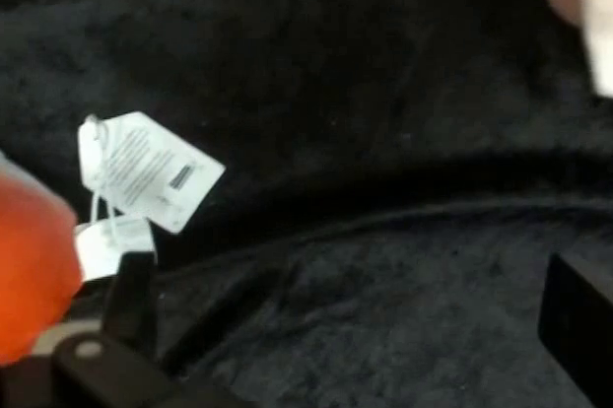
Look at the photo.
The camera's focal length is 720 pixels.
**Question:** How long does the larger tag at (149, 170) measure from end to end?
A) 32 millimeters
B) 94 millimeters
C) 54 millimeters
D) 162 millimeters
**Answer:** C

**Question:** Planning a pinch grasp: is the larger tag at (149, 170) narrower than the 59 millimeters finger gap?
A) Yes
B) No
**Answer:** A

**Question:** i need the depth for the smaller tag at (101, 244)
A) 88 millimeters
B) 256 millimeters
C) 150 millimeters
**Answer:** B

**Question:** Looking at this photo, what's the depth of the larger tag at (149, 170)?
A) 273 millimeters
B) 411 millimeters
**Answer:** A

